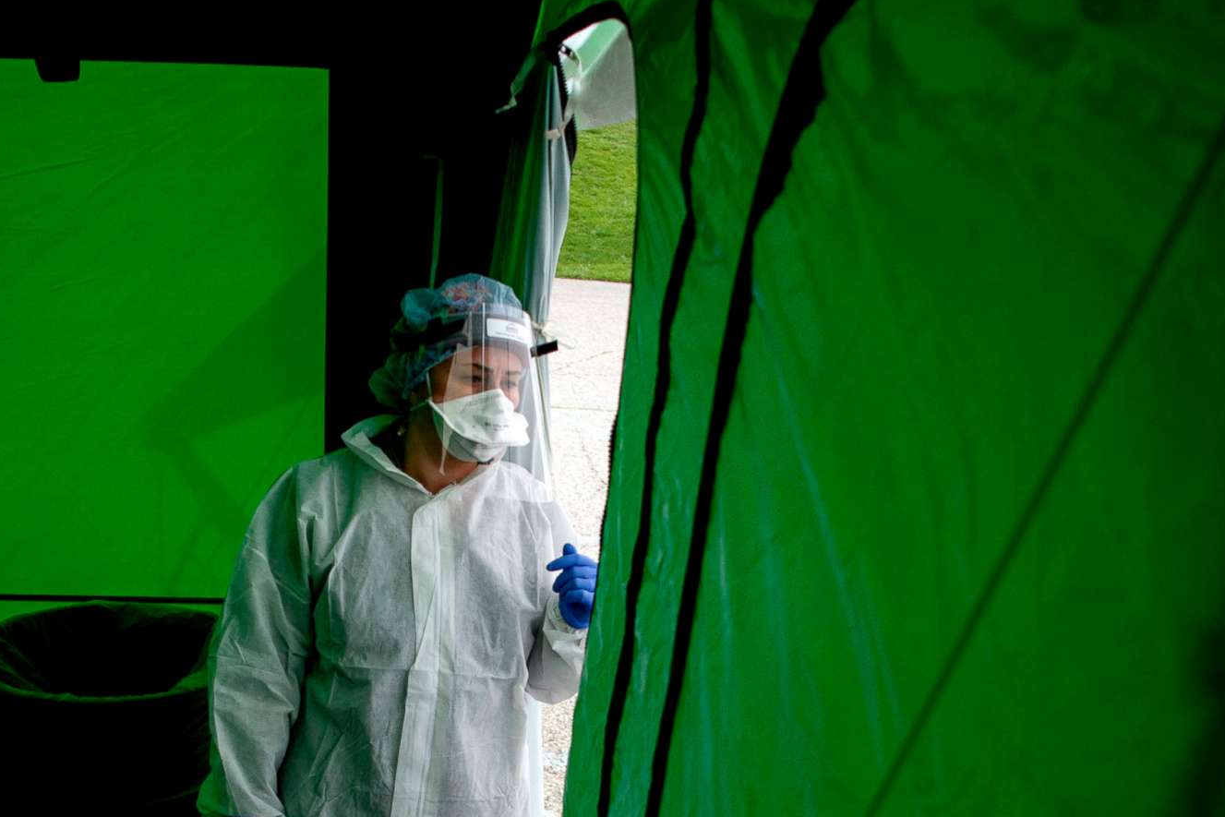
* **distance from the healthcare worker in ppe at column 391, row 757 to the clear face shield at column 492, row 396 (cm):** 62
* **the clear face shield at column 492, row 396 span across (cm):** 25
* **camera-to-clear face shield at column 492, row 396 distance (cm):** 196
